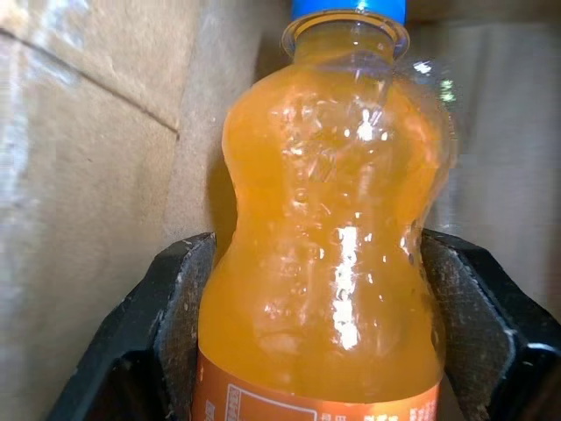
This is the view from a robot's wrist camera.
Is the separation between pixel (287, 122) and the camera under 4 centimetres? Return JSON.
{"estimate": false}
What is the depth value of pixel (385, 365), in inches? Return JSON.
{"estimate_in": 2.6}
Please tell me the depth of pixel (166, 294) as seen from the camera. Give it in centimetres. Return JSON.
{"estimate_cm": 6.7}
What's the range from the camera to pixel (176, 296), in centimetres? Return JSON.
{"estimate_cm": 6.9}
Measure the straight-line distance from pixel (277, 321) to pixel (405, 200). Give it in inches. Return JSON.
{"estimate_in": 1.5}
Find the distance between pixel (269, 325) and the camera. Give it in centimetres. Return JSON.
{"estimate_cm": 6.7}
